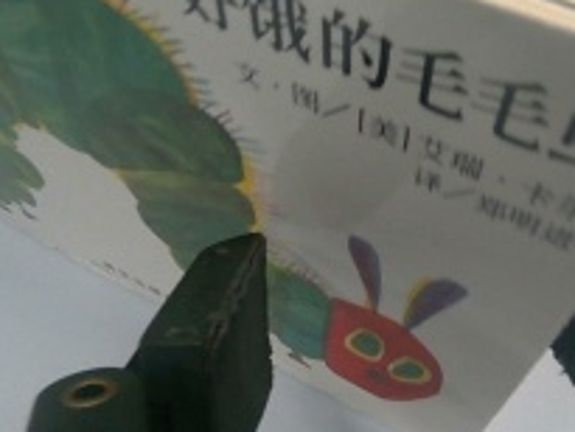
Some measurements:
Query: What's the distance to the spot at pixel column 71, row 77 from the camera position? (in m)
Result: 0.095
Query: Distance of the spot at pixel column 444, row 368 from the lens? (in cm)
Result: 9.8
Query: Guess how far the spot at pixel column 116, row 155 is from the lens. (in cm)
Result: 10.6
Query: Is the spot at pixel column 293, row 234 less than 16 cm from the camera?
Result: yes
